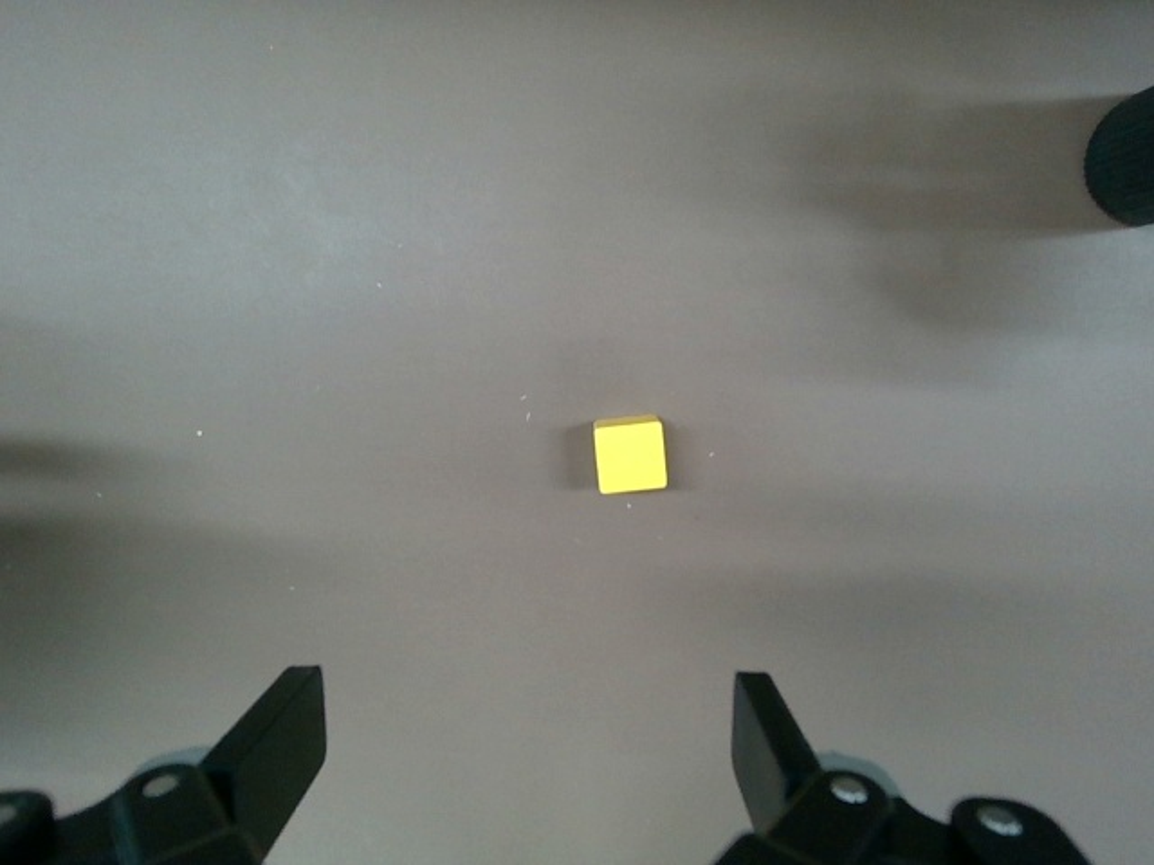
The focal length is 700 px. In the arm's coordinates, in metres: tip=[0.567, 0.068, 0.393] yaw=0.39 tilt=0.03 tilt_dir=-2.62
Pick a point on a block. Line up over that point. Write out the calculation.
Block: at (631, 456)
Where the gripper would land: (579, 450)
Gap right in the image ≈ 0.039 m
Gap up in the image ≈ 0.001 m
Image right, in the arm's axes = (cos(yaw), sin(yaw)) = (cos(0.39), sin(0.39)) = (0.925, 0.380)
Image up, in the arm's axes = (-sin(yaw), cos(yaw)) = (-0.380, 0.925)
Move = gap right * image right + gap up * image up = 0.039 * (0.925, 0.380) + 0.001 * (-0.380, 0.925) = (0.036, 0.016) m
Target = tip + move = (0.567, 0.068) + (0.036, 0.016) = (0.603, 0.084) m
Distance to move = sqrt(0.036^2 + 0.016^2) = 0.039 m
Lined up to begin with (within 0.02 m)? 0.039 >= 0.02, so no
